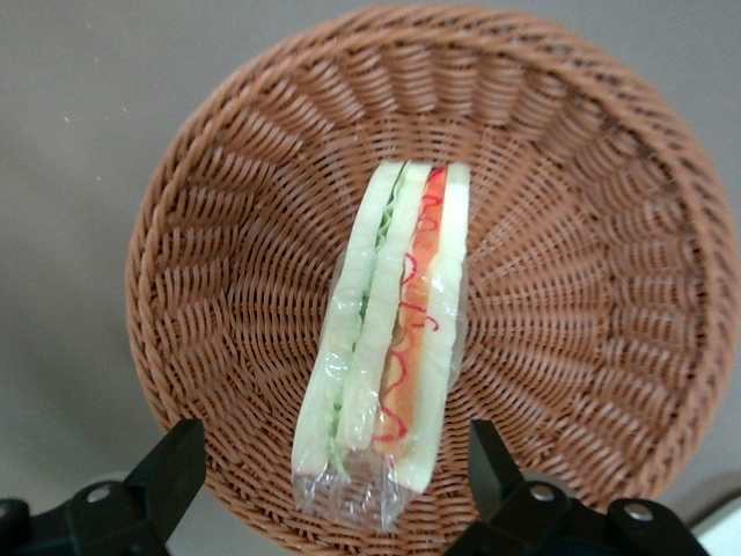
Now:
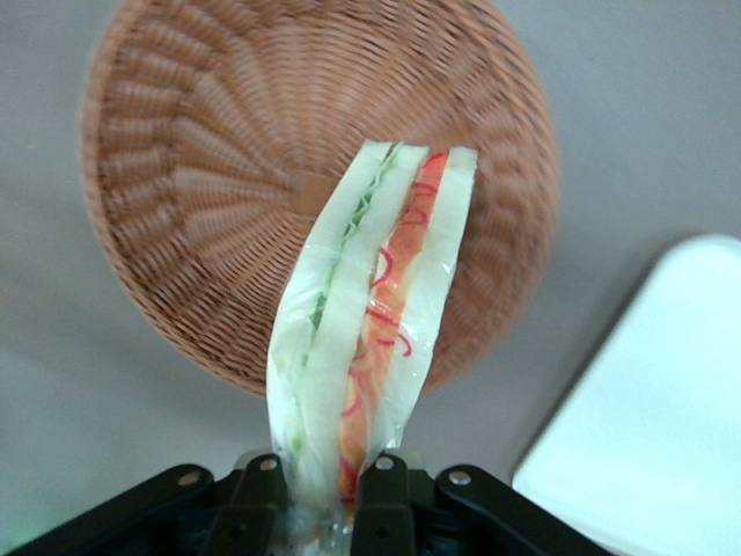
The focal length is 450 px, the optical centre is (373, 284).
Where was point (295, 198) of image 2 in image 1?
hidden
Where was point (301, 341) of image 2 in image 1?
moved
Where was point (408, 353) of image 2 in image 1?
moved
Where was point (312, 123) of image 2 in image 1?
hidden
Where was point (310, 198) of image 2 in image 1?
hidden
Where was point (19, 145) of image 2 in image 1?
[51, 111]
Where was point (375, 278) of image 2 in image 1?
moved
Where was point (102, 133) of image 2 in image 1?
[199, 160]
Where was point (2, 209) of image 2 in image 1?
out of view
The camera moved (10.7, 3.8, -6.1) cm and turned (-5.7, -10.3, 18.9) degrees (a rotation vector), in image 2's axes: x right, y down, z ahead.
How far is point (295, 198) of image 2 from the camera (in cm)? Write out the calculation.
Same point in image 1: hidden, so can't triangulate
Estimated depth ≈ 31.4 cm
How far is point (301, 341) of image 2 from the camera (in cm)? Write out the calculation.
Same point in image 1: it moved, so can't triangulate
Estimated depth ≈ 13.4 cm
